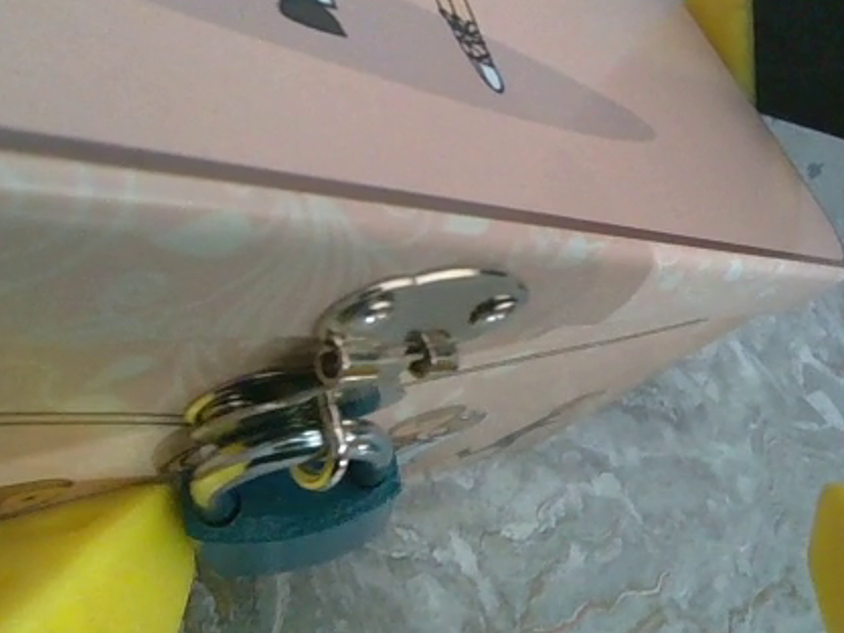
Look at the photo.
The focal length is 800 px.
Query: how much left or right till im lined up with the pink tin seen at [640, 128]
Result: right: 0.7 in
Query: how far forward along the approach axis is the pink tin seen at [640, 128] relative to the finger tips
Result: 1.2 in
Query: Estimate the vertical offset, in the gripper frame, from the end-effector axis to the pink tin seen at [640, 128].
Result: up: 1.5 in
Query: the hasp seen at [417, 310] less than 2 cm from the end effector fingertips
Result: no
